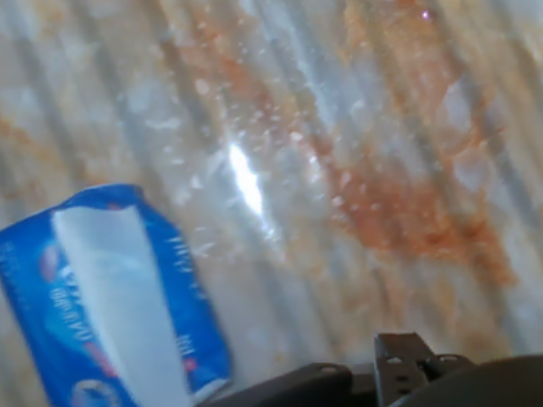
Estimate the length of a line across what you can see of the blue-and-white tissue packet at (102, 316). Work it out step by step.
Actual span ~ 10.1 cm
Opposite edges: (29, 346), (194, 279)
Span in the image = sqrt((194 - 29)**2 + (346 - 279)**2) = 178 px
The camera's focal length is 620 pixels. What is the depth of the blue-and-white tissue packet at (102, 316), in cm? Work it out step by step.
Depth = focal length * actual span / span in the image = 620 * 10.1 / 178 = 35.2 cm
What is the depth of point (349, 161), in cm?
43.0
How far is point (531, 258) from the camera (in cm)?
42.9
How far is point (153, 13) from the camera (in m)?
0.436
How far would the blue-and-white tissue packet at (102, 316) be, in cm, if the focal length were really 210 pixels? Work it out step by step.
Depth = focal length * actual span / span in the image = 210 * 10.1 / 178 = 11.9 cm
